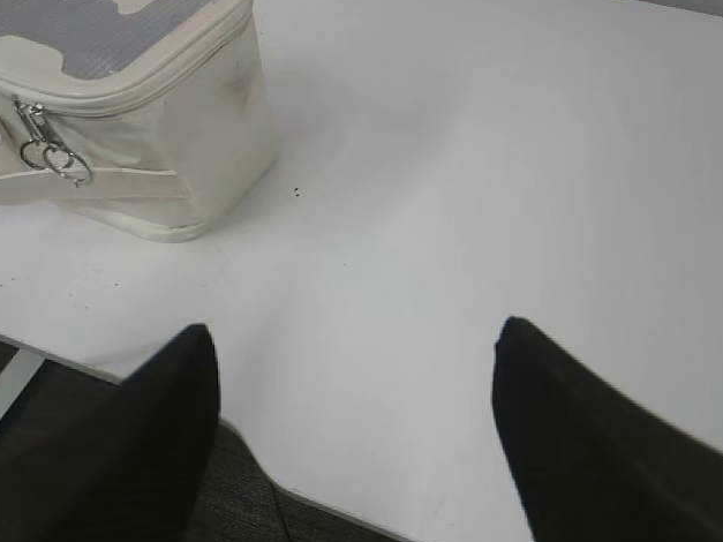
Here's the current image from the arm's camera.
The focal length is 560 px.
**Estimate the camera's range to the latter at pixel x=58, y=155. I need it in m. Roughly is fine. Tell me briefly.**
Looks like 0.37 meters.

**i need the depth for the spot at x=228, y=35
I need it in m. Roughly is fine. Tell me briefly.**
Looks like 0.35 meters.

**Going by depth from the camera, is the spot at x=153, y=143 the nearer one relative to the spot at x=698, y=215? Write 1 for yes and 0 for no.**
1

**Tell me the distance from the viewpoint to the spot at x=106, y=427. I need it in m. Roughly is fine. Tell me briefly.**
Approximately 0.08 meters.

